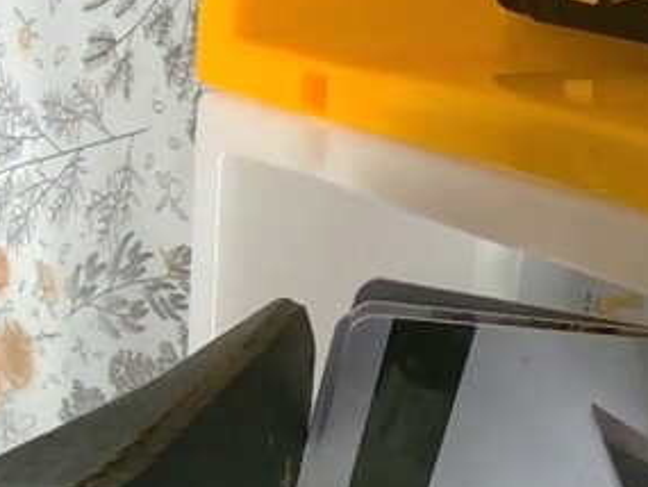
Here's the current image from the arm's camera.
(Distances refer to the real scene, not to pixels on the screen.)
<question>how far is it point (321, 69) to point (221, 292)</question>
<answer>5.5 centimetres.</answer>
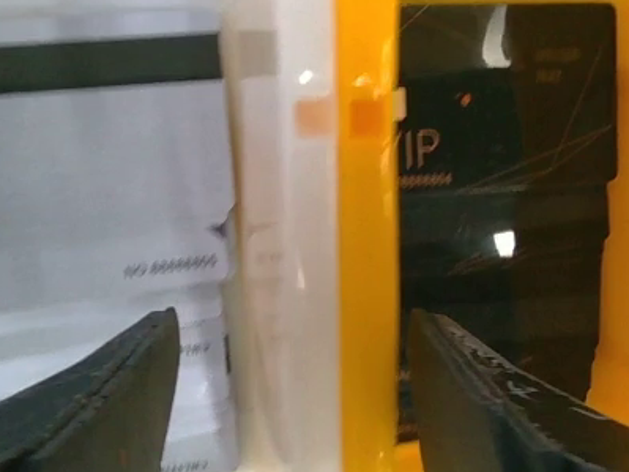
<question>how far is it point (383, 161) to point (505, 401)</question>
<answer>5.1 centimetres.</answer>
